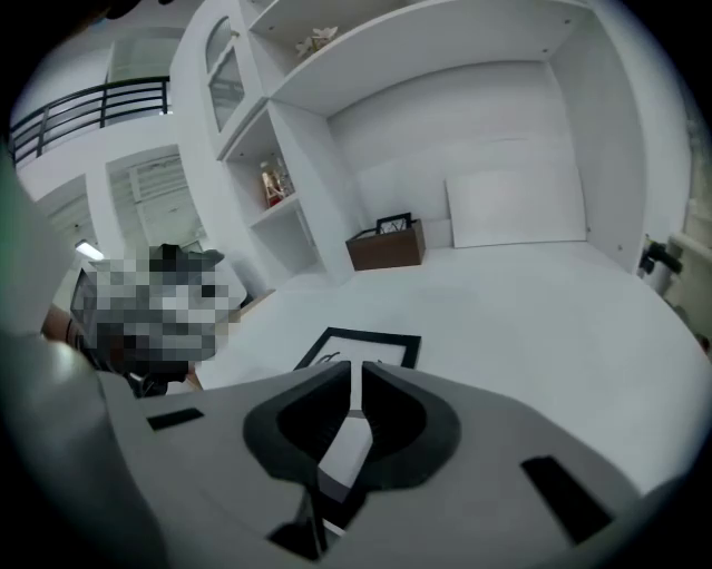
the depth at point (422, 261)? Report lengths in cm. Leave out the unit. 42.6
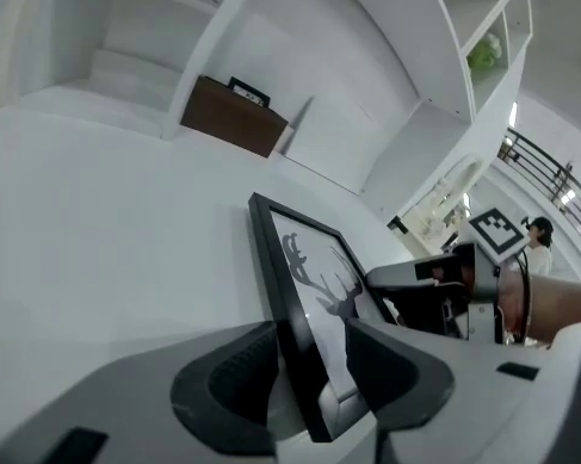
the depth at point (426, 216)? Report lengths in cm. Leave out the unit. 113.4
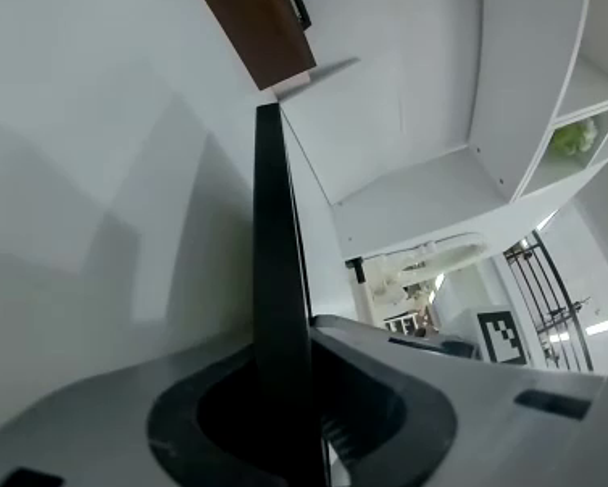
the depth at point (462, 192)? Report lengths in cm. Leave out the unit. 63.8
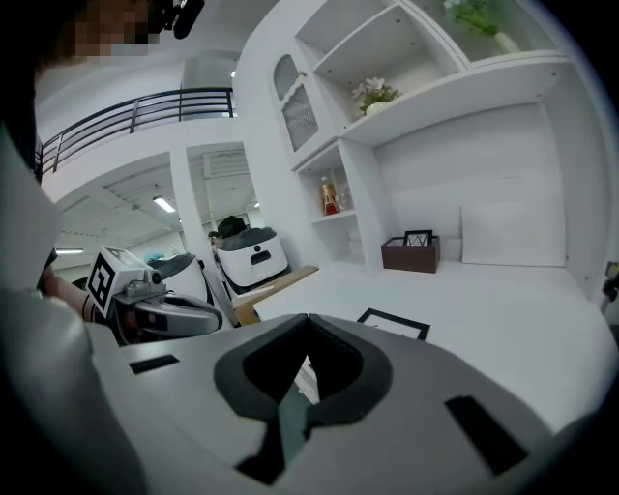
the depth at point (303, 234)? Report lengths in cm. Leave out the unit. 117.7
